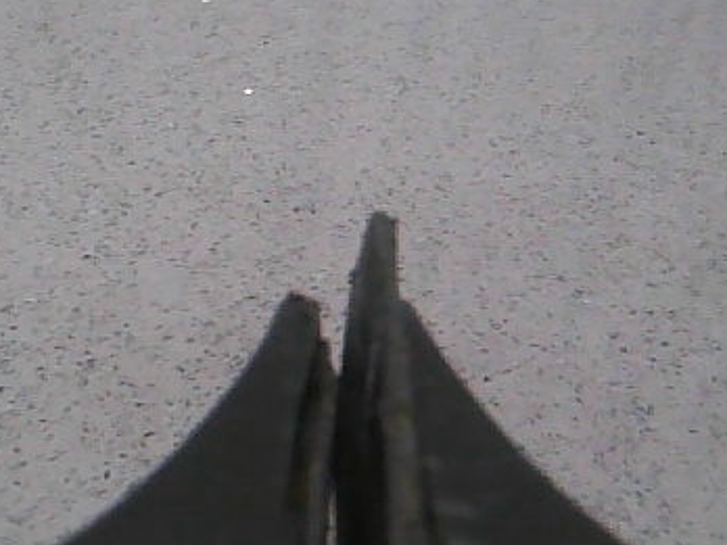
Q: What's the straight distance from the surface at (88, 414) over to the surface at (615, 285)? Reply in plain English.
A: distance from the surface at (88, 414) to the surface at (615, 285) is roughly 21.0 centimetres
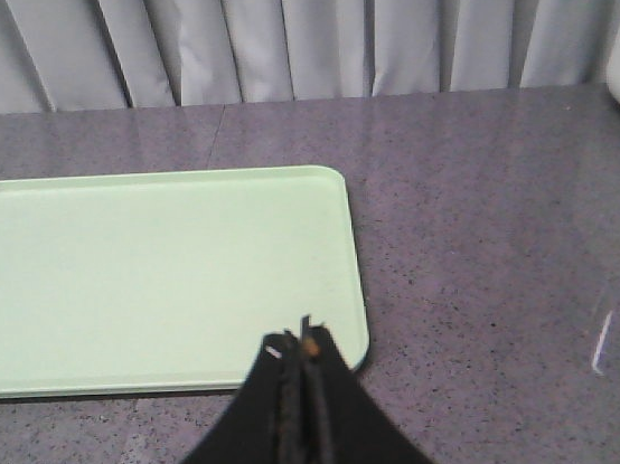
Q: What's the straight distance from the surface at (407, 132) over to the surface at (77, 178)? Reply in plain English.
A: distance from the surface at (407, 132) to the surface at (77, 178) is roughly 36.1 centimetres
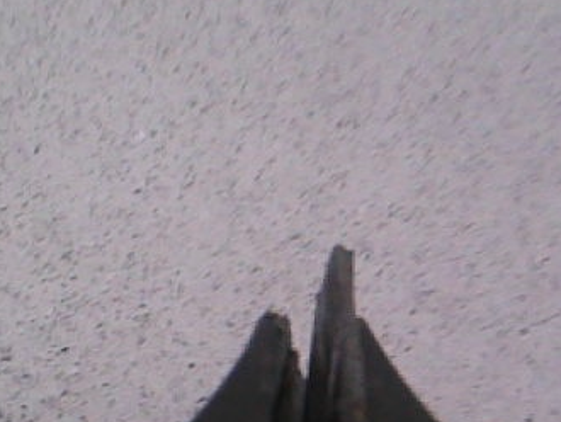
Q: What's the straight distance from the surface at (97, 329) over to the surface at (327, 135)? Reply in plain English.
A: distance from the surface at (97, 329) to the surface at (327, 135) is roughly 12.3 centimetres
